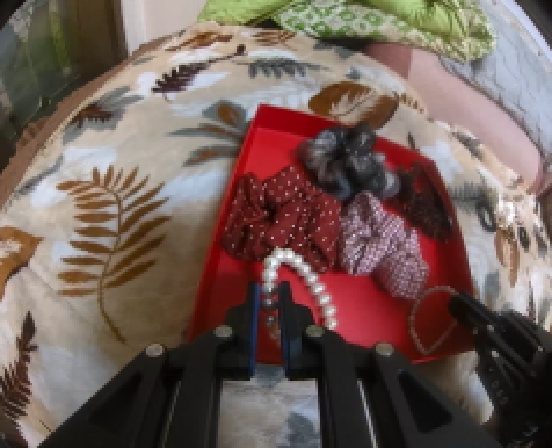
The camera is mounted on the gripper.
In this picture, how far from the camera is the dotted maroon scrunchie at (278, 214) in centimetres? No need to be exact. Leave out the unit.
15
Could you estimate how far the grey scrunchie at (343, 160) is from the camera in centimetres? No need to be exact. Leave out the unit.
18
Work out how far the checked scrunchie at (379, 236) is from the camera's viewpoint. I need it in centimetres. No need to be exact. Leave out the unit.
16
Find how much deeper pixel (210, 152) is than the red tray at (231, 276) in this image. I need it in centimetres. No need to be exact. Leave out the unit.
6
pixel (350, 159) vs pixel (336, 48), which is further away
pixel (336, 48)
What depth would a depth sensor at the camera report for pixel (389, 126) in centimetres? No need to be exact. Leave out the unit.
31
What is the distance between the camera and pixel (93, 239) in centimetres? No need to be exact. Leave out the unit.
15
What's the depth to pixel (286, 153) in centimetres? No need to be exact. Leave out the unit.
23
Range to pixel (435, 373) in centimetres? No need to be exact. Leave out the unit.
13
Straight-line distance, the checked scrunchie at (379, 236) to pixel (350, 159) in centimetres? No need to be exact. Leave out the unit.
7
